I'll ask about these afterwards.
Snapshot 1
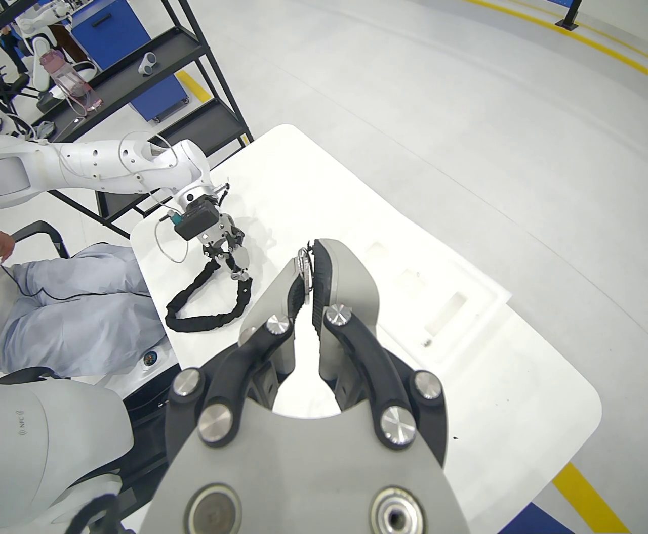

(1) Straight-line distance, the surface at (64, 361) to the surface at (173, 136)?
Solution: around 109.0 centimeters
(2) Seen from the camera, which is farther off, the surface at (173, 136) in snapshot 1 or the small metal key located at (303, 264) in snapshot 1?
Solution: the surface at (173, 136) in snapshot 1
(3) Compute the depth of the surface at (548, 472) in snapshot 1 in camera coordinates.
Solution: around 33.6 centimeters
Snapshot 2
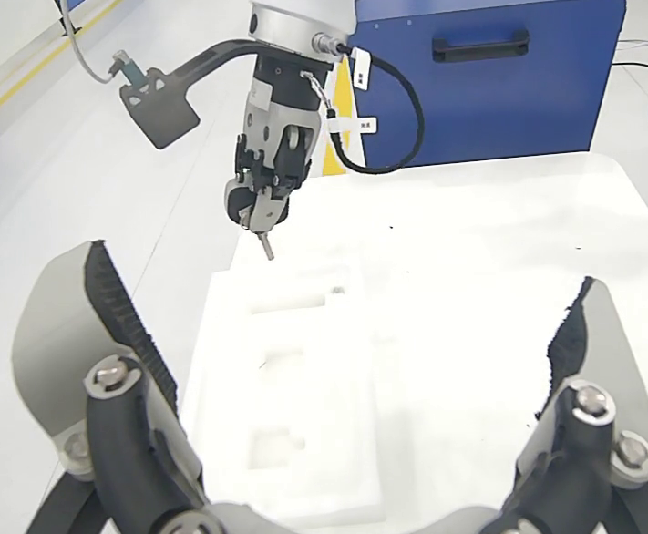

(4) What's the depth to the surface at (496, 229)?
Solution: around 60.1 centimeters
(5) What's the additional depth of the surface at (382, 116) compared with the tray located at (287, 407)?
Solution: around 28.9 centimeters
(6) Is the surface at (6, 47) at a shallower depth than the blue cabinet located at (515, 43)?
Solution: nope
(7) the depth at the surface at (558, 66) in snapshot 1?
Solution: around 144.8 centimeters
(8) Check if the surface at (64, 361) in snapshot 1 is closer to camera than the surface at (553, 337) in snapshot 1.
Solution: yep
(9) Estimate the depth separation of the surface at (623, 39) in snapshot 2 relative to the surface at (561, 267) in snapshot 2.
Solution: around 156.4 centimeters
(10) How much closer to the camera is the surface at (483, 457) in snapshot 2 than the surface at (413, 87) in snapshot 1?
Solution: 115.3 centimeters
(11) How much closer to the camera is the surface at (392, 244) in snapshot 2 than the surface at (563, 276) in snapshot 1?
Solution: 34.0 centimeters
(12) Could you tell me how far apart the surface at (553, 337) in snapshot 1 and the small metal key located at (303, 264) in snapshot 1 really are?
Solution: around 126.0 centimeters
